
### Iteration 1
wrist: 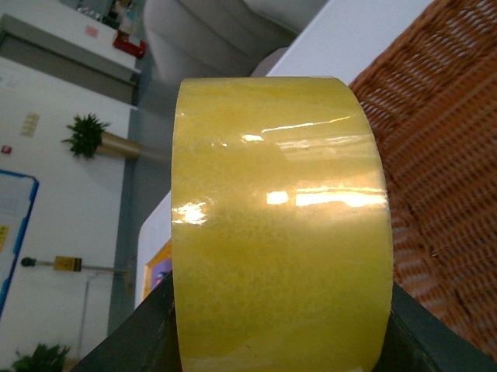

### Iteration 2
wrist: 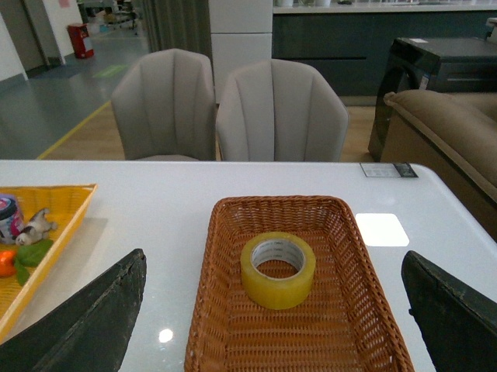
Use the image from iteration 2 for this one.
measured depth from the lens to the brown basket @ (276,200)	56.8 cm
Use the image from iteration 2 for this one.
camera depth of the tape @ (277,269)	50.6 cm
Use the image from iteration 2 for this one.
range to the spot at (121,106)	132.1 cm
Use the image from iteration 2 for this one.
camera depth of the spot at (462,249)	57.6 cm
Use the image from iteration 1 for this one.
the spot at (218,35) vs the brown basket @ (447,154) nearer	the brown basket @ (447,154)
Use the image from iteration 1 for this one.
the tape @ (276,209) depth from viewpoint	6.6 cm
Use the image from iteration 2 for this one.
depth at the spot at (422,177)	78.8 cm
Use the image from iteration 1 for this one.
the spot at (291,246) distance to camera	6.5 cm
